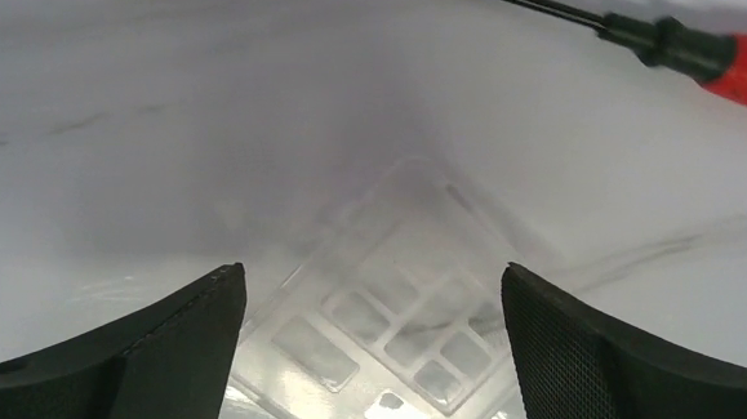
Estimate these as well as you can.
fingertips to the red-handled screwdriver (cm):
13.8
